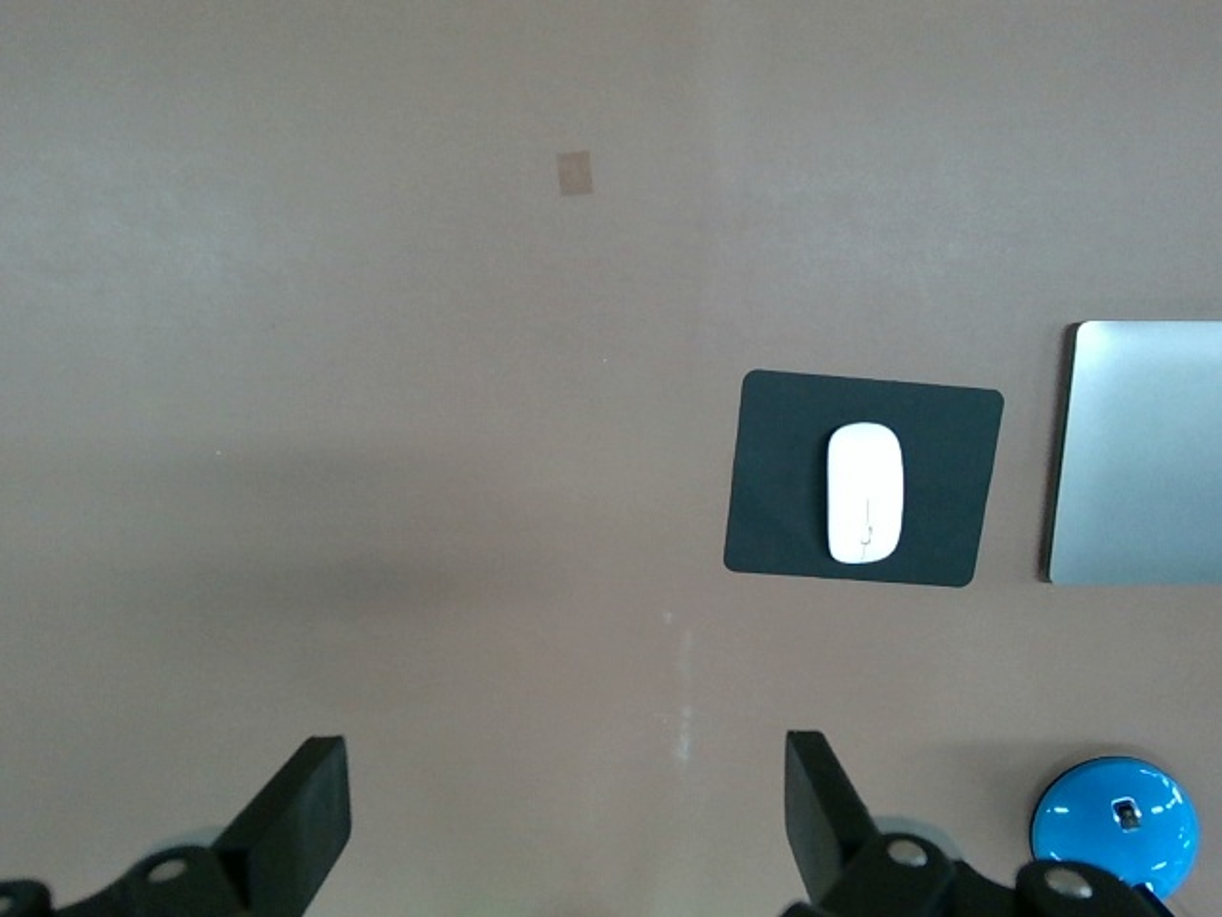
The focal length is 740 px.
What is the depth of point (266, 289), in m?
0.549
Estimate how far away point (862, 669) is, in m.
0.617
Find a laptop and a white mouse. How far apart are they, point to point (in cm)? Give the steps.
Laptop: at (1140, 455), depth ≈ 58.0 cm
White mouse: at (863, 493), depth ≈ 56.7 cm
Difference in the image plane ≈ 22.7 cm
Depth difference = 58.0 − 56.7 = 1.3 cm
Total distance = √(difference in the image plane² + depth difference²) = √(22.7² + 1.3²) = 22.7 cm
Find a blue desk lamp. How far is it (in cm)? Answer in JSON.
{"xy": [1116, 824], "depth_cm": 62.9}
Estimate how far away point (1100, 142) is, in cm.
54.1
